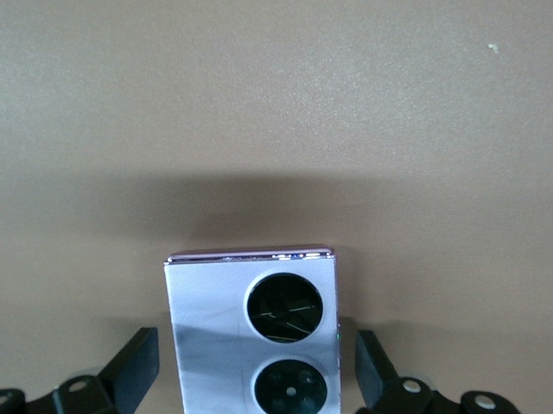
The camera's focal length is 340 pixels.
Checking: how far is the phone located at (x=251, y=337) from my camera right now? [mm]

Depth: 145 millimetres.

